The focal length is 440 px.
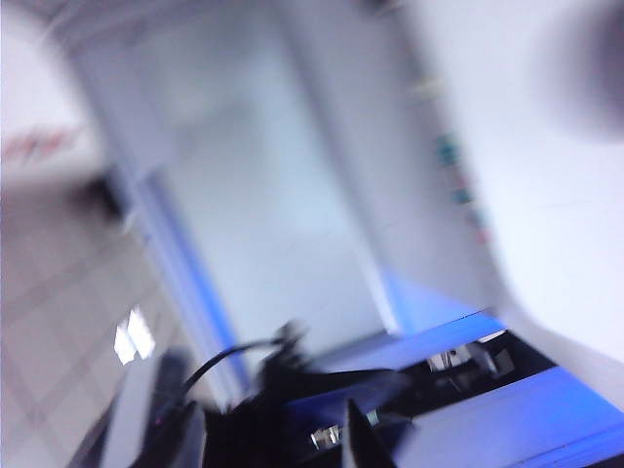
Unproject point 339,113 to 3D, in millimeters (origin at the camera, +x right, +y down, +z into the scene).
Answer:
(31, -167, 621)

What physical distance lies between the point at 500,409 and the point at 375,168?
1.560ft

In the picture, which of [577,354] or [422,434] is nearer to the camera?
[577,354]

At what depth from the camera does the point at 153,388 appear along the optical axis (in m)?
0.21

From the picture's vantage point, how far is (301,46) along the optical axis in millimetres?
603

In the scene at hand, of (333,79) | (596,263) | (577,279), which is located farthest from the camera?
(333,79)

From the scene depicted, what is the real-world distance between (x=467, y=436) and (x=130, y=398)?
0.69 metres

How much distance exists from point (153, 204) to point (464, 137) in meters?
0.42

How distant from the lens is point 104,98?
590 millimetres

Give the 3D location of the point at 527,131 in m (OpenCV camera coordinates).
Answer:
(0.140, -0.068, 0.297)

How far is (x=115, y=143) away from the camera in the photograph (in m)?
0.60

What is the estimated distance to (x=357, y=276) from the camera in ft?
2.27

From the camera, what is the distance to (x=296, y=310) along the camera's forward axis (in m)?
0.69

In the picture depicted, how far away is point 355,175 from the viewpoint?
639 mm

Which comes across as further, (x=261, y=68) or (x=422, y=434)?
(x=422, y=434)

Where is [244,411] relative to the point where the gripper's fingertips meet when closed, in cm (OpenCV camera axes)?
(-3.4, 6.7, 16.4)

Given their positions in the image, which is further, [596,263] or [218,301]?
[218,301]

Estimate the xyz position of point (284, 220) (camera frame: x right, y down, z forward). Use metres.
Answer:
(-0.051, -0.018, 0.668)

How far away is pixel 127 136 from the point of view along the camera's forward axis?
1.961 feet

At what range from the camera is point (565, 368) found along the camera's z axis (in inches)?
20.49

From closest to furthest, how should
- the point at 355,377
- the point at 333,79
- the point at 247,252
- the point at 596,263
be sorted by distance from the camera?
1. the point at 355,377
2. the point at 596,263
3. the point at 333,79
4. the point at 247,252

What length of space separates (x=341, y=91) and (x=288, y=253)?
248 millimetres

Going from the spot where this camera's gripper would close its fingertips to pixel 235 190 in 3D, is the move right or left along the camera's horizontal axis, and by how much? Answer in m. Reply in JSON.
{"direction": "left", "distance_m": 0.113}

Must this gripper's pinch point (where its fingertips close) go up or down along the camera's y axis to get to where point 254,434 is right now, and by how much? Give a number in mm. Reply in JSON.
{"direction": "down", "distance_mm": 79}

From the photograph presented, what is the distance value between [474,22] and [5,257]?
9.036 feet

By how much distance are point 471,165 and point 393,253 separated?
270mm

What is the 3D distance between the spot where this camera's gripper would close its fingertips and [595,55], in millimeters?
219
